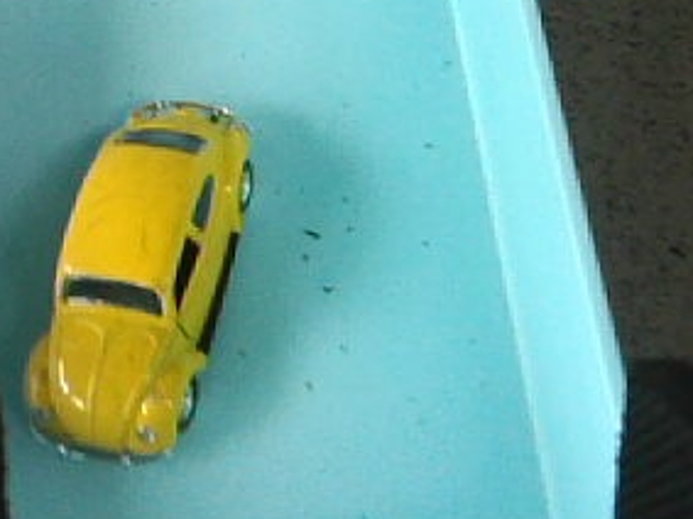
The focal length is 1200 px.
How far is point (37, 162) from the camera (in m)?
0.393
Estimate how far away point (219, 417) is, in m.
0.346
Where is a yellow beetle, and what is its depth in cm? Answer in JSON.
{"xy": [155, 228], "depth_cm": 33.0}
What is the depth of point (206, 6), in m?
0.412
